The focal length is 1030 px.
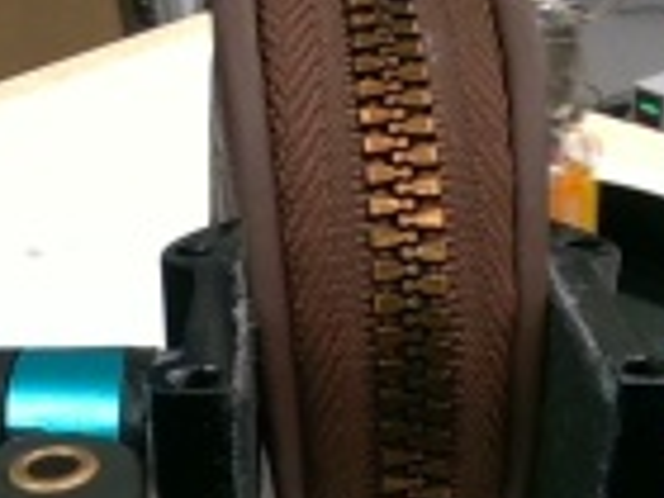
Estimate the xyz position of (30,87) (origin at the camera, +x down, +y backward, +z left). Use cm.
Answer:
(-9.7, -63.8, 18.5)

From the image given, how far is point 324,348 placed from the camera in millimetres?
96

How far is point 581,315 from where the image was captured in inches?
3.83

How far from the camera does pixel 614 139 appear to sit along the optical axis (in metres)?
0.529

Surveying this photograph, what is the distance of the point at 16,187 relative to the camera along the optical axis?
0.511m

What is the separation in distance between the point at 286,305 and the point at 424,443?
0.062 feet

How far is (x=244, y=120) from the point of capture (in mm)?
98

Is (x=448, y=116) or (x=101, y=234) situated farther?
(x=101, y=234)

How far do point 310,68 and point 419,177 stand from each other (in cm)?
1.4

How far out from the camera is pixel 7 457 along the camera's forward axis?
0.075 metres

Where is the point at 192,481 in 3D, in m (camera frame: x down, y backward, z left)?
(0.019, -0.084, 0.012)

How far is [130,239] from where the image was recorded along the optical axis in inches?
17.89

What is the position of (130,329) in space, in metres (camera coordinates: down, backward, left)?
(0.031, -0.391, 0.077)

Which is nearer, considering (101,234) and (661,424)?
(661,424)

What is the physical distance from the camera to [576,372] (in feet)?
0.308

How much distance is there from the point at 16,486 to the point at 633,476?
2.01 inches

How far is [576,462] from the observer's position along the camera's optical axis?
9.4 cm

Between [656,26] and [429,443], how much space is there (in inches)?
99.78

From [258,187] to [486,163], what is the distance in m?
0.021

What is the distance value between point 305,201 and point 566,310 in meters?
0.027
